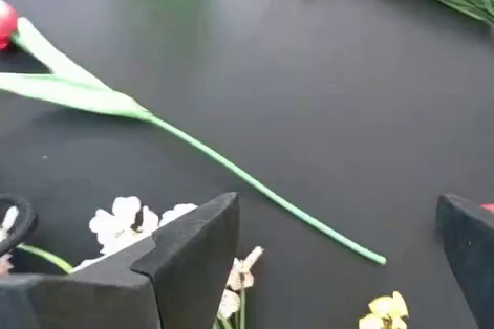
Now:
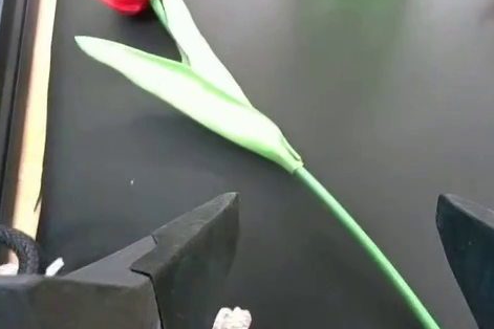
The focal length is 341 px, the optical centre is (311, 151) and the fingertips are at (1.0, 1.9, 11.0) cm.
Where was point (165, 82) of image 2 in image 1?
[41, 88]
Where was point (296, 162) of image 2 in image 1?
[146, 114]
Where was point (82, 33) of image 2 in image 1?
out of view
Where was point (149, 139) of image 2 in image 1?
[46, 129]
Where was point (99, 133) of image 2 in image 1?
[8, 134]
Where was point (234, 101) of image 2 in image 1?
[96, 88]
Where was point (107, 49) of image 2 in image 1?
out of view
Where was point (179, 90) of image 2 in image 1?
[53, 91]
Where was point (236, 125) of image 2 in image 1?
[102, 103]
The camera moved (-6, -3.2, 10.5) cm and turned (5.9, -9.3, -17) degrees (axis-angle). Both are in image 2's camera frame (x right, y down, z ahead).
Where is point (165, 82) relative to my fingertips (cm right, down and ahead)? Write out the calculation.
In image 1: (41, 88)
Lens distortion: small, but the shift is too small to rely on once the turn is undone
Depth by eye ≈ 14.2 cm
Right of the camera = (x - centre x) × depth / focal length = (165 - 311) × 14.2 / 341 = -6.1 cm
Down from the camera = (y - centre y) × depth / focal length = (82 - 151) × 14.2 / 341 = -2.9 cm
Offset = (right, down, depth) - fingertips = (-6.1, -2.9, 14.2) - (1.0, 1.9, 11.0) = (-7.1, -4.8, 3.2) cm
Between the fingers? no
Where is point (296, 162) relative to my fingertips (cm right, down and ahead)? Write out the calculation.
In image 1: (146, 114)
Lens distortion: small
With the camera's turn undone = (146, 114) rotated by (-5.9, 9.3, 17) degrees = (222, 114)
Shift in x = 222 - 296 = -74 px
Pixels from centre = 222 - 311 = -89 px
Depth = (focal length × move right - pixels from centre × move ahead) / shift = (341 × (-6) - (-89) × 10.5) / (-74) = (-2046 - (-934.5)) / (-74) = -1111.5 / (-74) = 15.0 cm
Right of the camera = (x - centre x) × depth / focal length = (296 - 311) × 15.0 / 341 = -0.7 cm
Down from the camera = (y - centre y) × depth / focal length = (162 - 151) × 15.0 / 341 = 0.5 cm
Offset = (right, down, depth) - fingertips = (-0.7, 0.5, 15.0) - (1.0, 1.9, 11.0) = (-1.7, -1.4, 4.0) cm
Between the fingers? no
